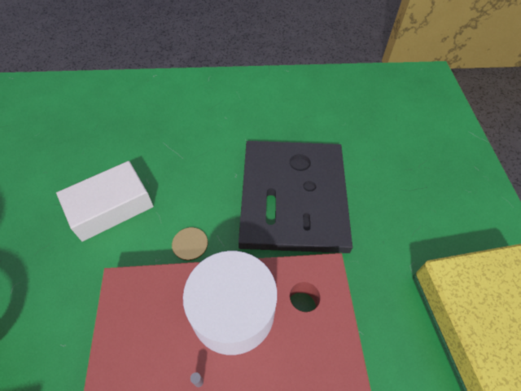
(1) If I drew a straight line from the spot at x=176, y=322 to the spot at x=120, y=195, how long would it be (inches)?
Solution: 4.0 inches
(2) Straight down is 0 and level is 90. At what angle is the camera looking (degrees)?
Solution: 34 degrees
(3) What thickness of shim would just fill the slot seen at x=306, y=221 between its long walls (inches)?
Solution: 0.2 inches
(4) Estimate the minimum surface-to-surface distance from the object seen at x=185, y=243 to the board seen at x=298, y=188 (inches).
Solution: 0.9 inches
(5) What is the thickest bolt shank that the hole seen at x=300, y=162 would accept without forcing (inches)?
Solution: 0.7 inches
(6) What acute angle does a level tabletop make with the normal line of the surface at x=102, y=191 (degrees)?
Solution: 90 degrees
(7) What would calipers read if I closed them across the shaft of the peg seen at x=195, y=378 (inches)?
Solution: 0.2 inches
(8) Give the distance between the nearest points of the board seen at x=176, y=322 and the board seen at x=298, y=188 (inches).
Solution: 0.4 inches
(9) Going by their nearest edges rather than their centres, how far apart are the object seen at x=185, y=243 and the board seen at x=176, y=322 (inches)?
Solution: 0.4 inches
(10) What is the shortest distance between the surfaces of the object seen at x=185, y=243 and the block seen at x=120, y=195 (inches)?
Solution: 1.2 inches
